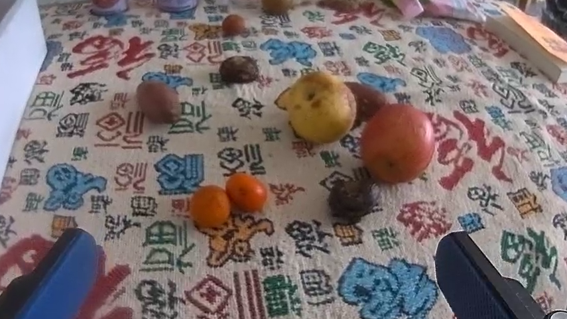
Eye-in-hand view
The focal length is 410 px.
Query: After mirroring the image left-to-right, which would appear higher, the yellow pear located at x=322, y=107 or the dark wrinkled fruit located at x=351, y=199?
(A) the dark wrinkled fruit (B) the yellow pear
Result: B
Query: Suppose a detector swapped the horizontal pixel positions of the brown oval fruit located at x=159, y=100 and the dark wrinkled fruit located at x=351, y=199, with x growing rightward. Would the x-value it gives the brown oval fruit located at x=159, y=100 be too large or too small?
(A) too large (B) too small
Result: A
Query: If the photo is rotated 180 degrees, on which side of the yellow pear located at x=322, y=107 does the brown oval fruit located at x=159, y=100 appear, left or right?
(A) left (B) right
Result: B
